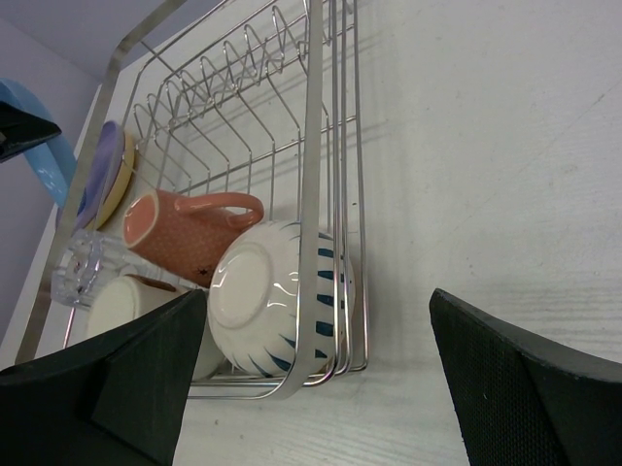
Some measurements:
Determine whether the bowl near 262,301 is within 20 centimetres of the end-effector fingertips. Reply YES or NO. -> YES
